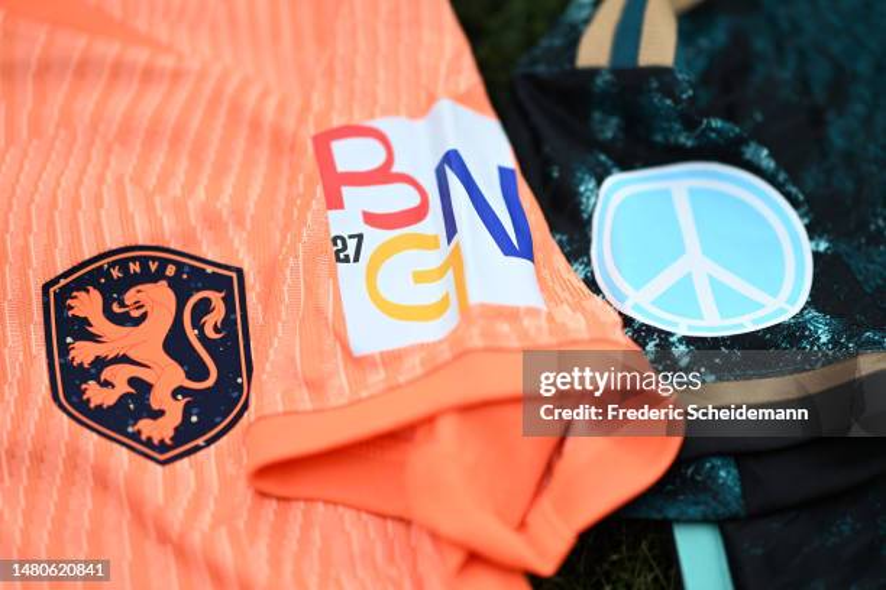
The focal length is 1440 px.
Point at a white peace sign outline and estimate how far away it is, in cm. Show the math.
Location: (698, 258)
Endpoints: (594, 226), (811, 281)
Apparent size = √((811 − 594)² + (281 − 226)²) = 224 px
True size ≈ 8.0 cm
Depth = focal length × true size ÷ apparent size = 1440 × 8.0 ÷ 224 = 51.4 cm
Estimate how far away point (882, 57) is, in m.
0.579
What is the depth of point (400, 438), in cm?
46.1
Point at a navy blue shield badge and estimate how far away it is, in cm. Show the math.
Location: (151, 347)
Endpoints: (70, 269), (229, 428)
Apparent size = √((229 − 70)² + (428 − 269)²) = 225 px
True size ≈ 7.5 cm
Depth = focal length × true size ÷ apparent size = 1440 × 7.5 ÷ 225 = 48.0 cm
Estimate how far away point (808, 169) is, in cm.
54.6
